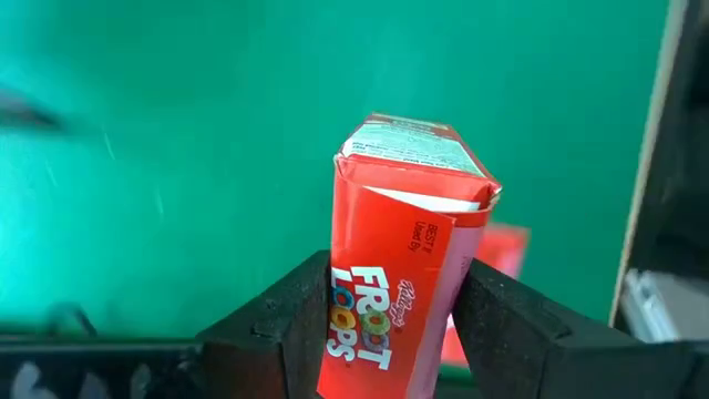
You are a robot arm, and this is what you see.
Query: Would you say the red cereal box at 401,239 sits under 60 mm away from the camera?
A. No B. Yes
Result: A.
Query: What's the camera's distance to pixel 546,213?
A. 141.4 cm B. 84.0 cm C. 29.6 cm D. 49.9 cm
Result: C.
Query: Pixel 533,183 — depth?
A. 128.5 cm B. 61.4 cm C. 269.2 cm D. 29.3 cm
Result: D.
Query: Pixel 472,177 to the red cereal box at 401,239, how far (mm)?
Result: 20 mm.
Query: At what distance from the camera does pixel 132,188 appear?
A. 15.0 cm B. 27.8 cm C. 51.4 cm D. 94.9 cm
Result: B.
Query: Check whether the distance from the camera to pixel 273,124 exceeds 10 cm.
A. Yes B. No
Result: A.
